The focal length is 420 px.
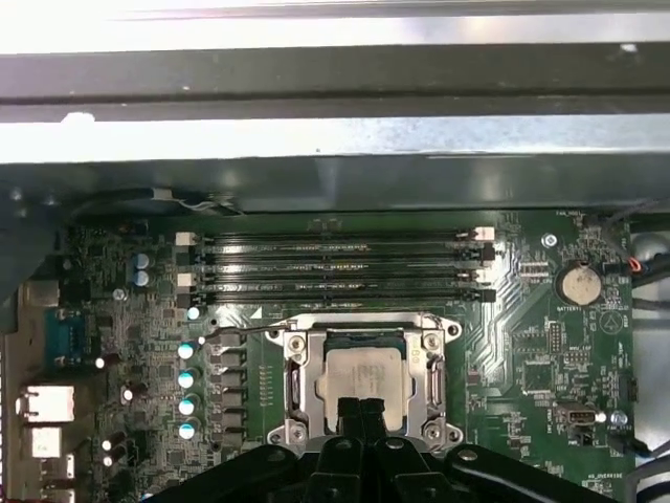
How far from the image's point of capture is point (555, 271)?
0.218 metres

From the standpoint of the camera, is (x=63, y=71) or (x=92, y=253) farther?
(x=92, y=253)

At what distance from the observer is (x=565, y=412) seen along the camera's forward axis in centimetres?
20.8

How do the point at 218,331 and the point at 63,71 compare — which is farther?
the point at 218,331

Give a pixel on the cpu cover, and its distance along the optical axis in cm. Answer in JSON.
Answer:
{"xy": [298, 378], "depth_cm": 21.2}

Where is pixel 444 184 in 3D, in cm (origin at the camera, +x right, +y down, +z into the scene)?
(4.1, -2.6, 15.4)

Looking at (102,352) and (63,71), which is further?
(102,352)

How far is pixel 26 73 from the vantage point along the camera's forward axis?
7.0 centimetres

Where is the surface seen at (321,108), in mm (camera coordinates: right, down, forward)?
(-2, -25, 70)

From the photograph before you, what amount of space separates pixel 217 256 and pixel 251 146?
6.04 inches

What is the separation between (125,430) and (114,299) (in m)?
0.070

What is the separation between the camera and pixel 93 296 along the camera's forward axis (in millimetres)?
220

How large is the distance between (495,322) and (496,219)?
0.178ft

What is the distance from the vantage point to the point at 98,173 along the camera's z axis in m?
0.138

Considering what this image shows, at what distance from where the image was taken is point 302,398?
0.695ft

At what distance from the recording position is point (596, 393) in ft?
0.714

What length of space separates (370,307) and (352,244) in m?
0.034

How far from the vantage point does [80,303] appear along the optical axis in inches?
8.61

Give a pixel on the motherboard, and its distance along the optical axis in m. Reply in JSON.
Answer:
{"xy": [523, 315], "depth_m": 0.218}
